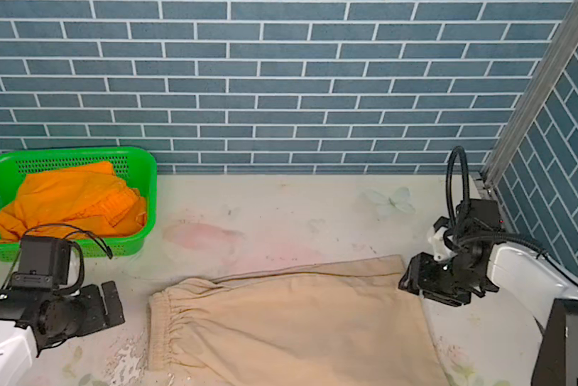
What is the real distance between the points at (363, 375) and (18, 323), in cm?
60.2
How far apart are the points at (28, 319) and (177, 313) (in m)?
0.418
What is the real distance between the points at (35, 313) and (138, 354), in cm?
40.8
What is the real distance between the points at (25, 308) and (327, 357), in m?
0.563
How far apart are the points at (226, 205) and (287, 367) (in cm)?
42.2
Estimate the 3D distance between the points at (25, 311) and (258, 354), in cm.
46.3
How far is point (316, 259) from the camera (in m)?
1.091
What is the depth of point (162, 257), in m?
1.103
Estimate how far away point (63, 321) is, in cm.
68.3
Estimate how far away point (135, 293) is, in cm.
104.3
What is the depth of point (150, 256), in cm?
110.2
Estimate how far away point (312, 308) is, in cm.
100.0
